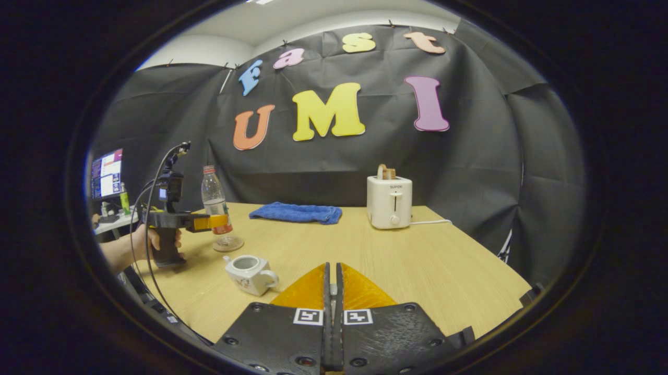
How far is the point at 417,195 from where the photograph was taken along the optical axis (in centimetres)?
65.6

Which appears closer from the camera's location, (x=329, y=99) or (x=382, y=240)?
(x=382, y=240)

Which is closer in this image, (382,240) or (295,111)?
(382,240)

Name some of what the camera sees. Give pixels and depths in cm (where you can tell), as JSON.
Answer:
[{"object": "white teapot", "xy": [250, 273], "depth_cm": 18.9}, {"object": "white toaster", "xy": [389, 200], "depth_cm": 46.0}, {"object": "bottle", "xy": [213, 195], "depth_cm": 31.3}, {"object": "monitor", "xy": [105, 173]}, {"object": "table", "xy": [417, 271], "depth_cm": 25.6}, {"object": "blue cloth", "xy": [297, 212], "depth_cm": 63.7}]

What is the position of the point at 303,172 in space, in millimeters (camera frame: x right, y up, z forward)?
(-148, 100, 751)

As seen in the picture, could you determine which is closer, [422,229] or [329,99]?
[422,229]

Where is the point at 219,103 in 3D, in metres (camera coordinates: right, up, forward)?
(-0.903, 0.779, 0.882)

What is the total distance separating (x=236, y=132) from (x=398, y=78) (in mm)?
966

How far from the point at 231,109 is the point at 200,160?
1.519 feet

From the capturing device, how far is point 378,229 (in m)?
0.492

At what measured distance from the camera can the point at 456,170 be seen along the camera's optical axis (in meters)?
0.553

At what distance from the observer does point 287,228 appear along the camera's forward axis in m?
0.520

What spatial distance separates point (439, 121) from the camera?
513 millimetres

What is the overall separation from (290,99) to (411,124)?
0.615 metres

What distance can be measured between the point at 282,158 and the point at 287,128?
17.1cm

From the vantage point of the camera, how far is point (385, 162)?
645 mm

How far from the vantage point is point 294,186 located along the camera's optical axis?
0.780 m

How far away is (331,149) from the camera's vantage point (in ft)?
2.320
